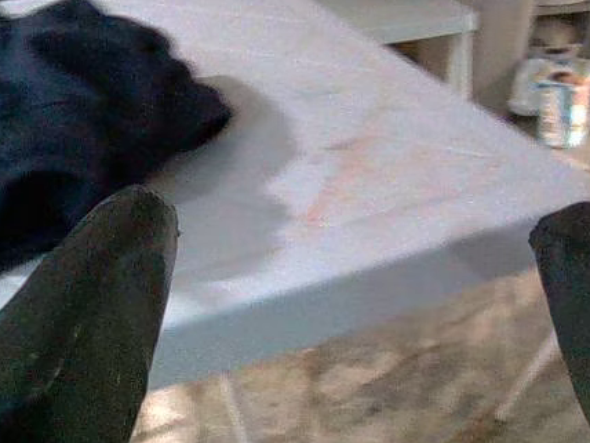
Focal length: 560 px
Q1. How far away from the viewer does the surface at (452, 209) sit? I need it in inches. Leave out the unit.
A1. 12.5

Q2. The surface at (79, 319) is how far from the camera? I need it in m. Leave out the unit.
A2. 0.066

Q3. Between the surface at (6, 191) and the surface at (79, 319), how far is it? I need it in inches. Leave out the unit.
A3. 8.8

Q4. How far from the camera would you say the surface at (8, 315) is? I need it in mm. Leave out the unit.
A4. 66

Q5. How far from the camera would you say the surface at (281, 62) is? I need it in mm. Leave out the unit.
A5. 519

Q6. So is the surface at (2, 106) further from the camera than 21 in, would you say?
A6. no

